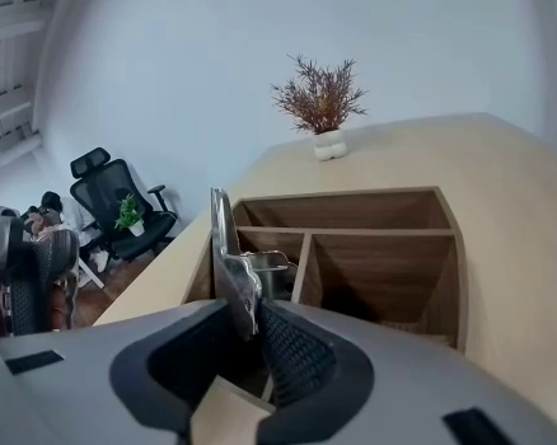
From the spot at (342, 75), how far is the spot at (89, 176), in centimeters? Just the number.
172.8
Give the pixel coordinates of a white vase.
(328, 146)
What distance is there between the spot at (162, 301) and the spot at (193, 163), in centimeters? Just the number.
104.5
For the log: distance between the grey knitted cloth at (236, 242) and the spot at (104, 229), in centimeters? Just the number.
Not in view.
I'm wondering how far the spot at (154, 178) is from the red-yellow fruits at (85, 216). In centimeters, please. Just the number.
Not visible.
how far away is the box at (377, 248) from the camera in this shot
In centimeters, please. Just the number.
12.5
